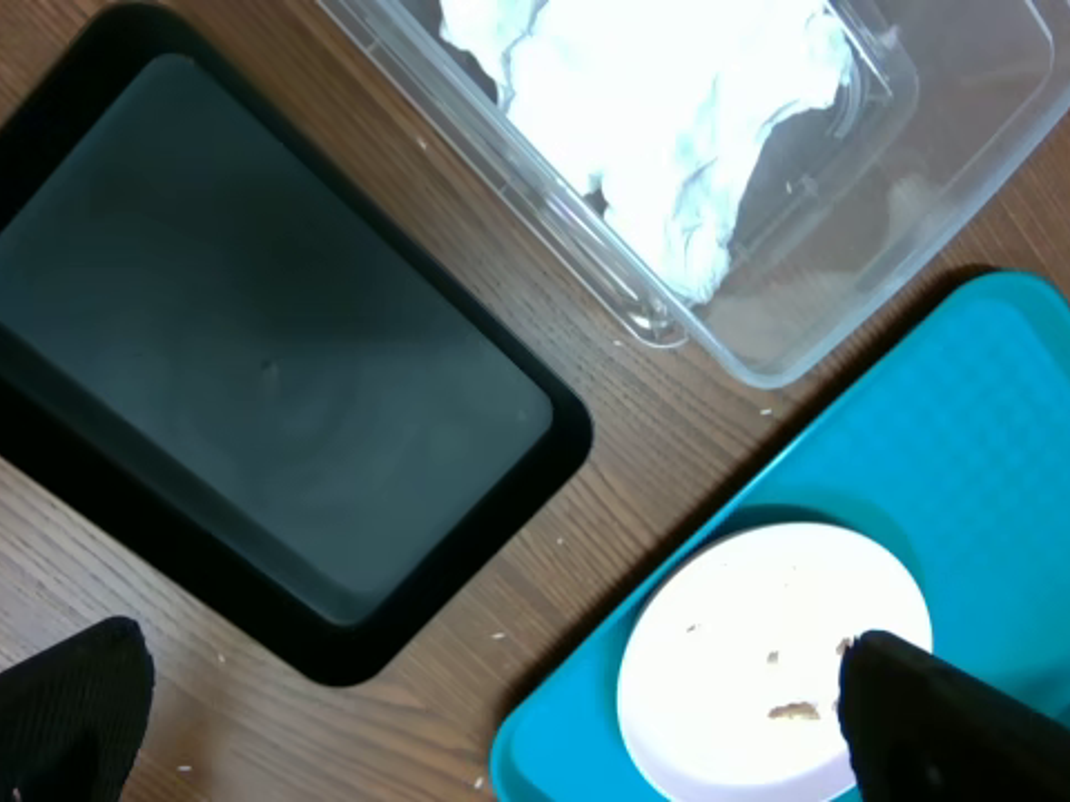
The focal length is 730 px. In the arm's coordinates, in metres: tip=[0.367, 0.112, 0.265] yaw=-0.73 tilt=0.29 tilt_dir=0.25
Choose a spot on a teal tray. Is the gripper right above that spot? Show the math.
Teal tray: pixel (984, 455)
Spot straight below the gripper: (408, 358)
Gap right in the picture ≈ 0.329 m
Gap up in the picture ≈ -0.061 m
Picture right, in the arm's axes = (cos(yaw), sin(yaw)) = (cos(-0.73), sin(-0.73)) = (0.745, -0.667)
Picture up, in the arm's axes = (-sin(yaw), cos(yaw)) = (0.667, 0.745)
Move = gap right * picture right + gap up * picture up = 0.329 * (0.745, -0.667) + (-0.061) * (0.667, 0.745) = (0.204, -0.265) m
Target = tip + move = (0.367, 0.112) + (0.204, -0.265) = (0.571, -0.153) m
Distance to move = sqrt(0.204^2 + (-0.265)^2) = 0.334 m
Lined up (within 0.02 m)? 0.334 >= 0.02, so no
